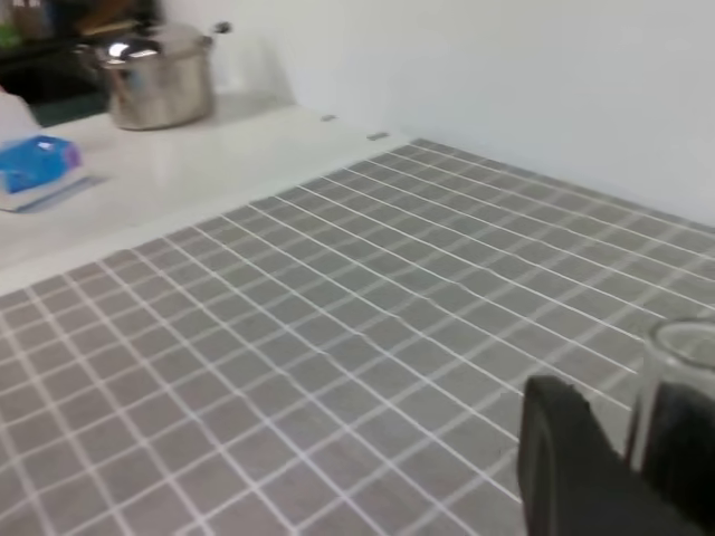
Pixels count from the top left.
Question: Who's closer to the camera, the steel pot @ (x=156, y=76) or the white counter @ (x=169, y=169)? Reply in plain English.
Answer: That would be the white counter.

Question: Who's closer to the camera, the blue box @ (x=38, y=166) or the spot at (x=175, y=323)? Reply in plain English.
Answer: That would be the spot at (x=175, y=323).

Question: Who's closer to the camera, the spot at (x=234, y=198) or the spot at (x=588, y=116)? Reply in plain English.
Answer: That would be the spot at (x=588, y=116).

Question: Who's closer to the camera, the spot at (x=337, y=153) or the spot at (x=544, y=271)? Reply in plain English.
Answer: That would be the spot at (x=544, y=271).

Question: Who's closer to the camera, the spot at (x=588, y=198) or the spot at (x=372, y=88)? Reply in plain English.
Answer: That would be the spot at (x=588, y=198).

